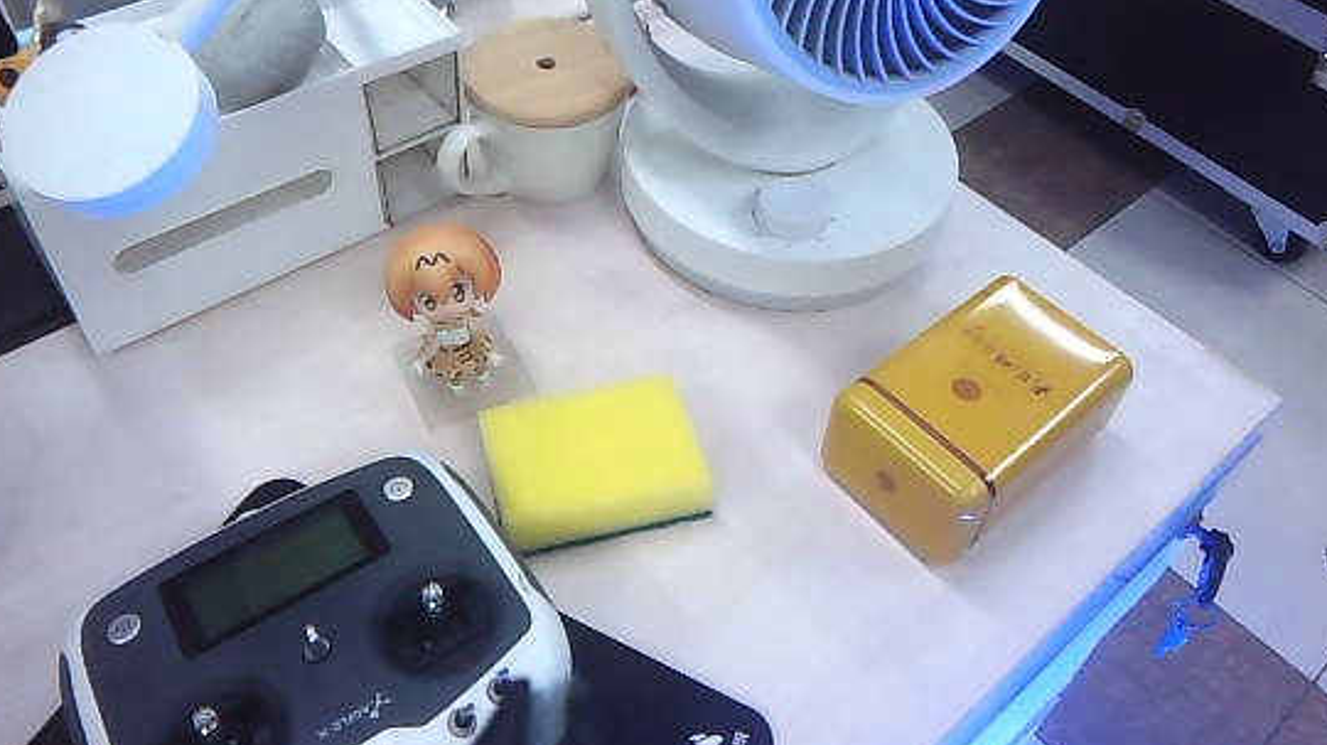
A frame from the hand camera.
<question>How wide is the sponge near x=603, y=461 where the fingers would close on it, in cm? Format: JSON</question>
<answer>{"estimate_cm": 9.9}</answer>
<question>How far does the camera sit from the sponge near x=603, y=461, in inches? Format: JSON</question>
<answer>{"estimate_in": 21.0}</answer>
